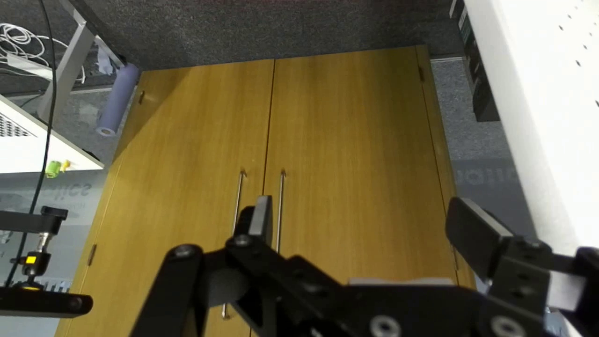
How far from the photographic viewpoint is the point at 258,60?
6.672 feet

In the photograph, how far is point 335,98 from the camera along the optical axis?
1.796 metres

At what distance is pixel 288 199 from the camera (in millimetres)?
1540

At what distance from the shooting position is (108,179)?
178.0 centimetres

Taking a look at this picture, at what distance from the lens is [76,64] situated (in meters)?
1.652

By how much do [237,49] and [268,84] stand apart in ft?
0.984

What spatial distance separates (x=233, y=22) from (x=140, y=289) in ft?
4.731

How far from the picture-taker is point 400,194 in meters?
1.473

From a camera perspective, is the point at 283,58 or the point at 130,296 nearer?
the point at 130,296

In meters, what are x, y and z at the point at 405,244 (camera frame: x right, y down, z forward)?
(0.472, 0.323, 1.359)

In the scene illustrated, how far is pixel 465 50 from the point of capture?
149.5 cm

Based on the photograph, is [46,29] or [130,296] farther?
[46,29]

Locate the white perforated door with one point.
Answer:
(547,117)

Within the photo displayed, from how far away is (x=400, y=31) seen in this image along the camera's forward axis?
180.7cm

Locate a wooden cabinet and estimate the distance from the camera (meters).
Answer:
[346,131], 1.680 meters

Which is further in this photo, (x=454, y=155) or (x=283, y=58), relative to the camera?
(x=283, y=58)

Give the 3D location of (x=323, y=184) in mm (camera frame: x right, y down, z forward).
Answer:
(140, 80, 1550)

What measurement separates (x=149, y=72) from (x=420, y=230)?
6.336 ft

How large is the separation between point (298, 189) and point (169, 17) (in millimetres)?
1189
